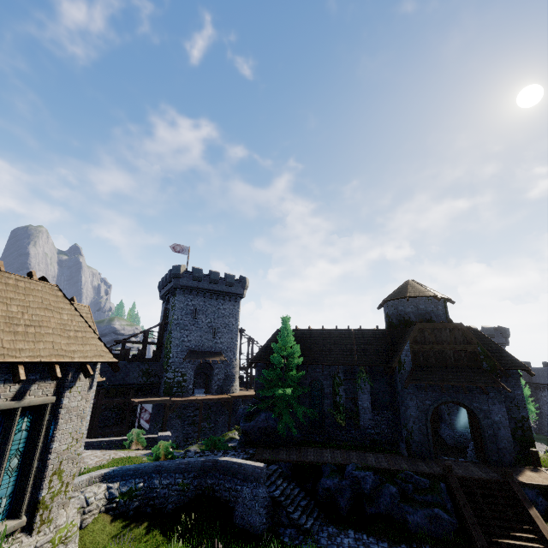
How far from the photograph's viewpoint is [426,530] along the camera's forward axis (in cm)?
1341

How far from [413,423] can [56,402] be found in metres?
20.7

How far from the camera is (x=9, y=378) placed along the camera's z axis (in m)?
9.02

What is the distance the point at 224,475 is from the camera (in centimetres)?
1548

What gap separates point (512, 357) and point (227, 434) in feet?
88.8

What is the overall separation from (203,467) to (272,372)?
7856mm

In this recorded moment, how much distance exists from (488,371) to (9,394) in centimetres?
2570

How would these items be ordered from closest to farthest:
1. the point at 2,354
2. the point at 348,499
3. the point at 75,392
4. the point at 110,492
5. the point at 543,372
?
the point at 2,354
the point at 75,392
the point at 110,492
the point at 348,499
the point at 543,372

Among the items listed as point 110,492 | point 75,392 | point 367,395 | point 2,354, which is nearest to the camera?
point 2,354

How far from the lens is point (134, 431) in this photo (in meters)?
21.0

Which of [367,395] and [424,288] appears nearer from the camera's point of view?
[367,395]

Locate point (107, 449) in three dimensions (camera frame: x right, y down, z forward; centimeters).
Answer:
(-1291, 1357, 2123)

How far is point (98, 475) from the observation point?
44.0 feet

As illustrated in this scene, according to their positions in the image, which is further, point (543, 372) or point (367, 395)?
point (543, 372)

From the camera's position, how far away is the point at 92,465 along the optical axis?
1614cm

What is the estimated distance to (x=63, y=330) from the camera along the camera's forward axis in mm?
11133

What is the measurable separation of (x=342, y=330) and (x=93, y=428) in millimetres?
27646

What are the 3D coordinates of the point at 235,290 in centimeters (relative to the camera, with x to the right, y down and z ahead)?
(-590, 258, 4241)

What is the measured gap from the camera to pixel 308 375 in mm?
24344

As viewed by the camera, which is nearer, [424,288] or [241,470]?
[241,470]

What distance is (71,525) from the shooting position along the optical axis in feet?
34.5

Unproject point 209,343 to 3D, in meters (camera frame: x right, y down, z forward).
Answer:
(-9.14, 9.86, 38.72)

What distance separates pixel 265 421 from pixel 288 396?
99.2 inches
